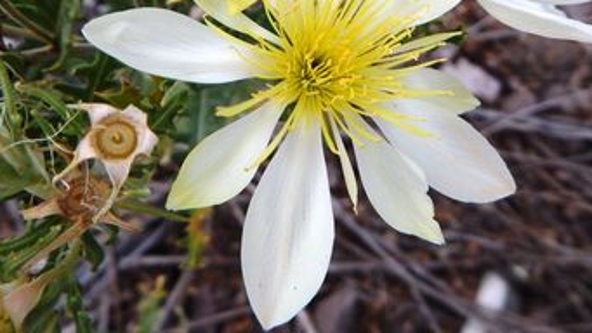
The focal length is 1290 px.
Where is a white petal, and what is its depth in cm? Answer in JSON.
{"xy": [169, 45], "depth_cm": 21.2}
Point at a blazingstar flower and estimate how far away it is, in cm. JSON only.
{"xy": [320, 91], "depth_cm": 23.2}
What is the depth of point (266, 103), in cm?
22.5
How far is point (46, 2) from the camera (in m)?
0.252
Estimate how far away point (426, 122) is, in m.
0.224
